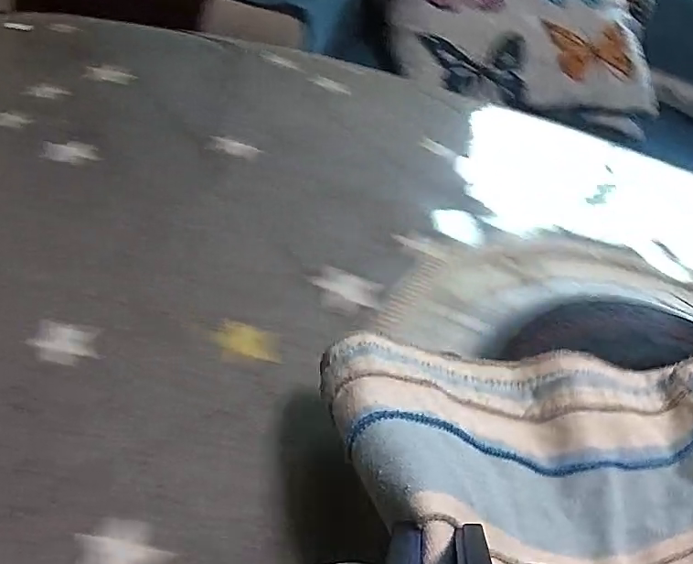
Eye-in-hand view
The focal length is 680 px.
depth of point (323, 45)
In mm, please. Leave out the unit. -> 1244
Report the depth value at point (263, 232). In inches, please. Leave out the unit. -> 13.3
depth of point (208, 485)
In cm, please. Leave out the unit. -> 21.9
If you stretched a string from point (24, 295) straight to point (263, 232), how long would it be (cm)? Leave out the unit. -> 12.1
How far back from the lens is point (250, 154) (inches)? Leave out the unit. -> 15.6
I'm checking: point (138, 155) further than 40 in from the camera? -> No
